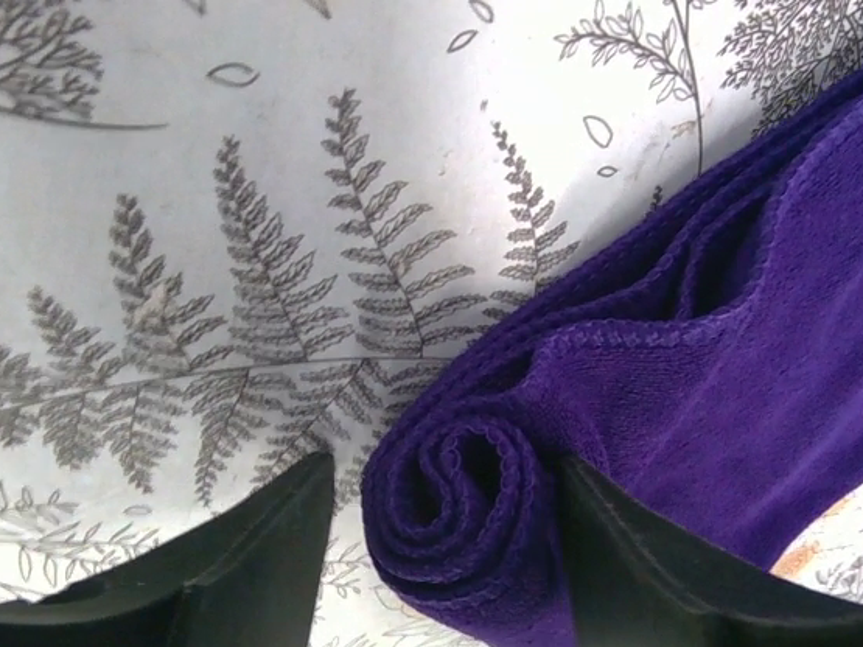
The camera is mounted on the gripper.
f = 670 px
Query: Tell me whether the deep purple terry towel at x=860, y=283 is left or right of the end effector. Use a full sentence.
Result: For alignment with the deep purple terry towel, the direction of travel is right.
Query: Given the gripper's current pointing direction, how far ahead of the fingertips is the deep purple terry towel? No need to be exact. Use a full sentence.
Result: In the gripper's forward direction, the gap from the tips to the deep purple terry towel measures 0.04 metres.
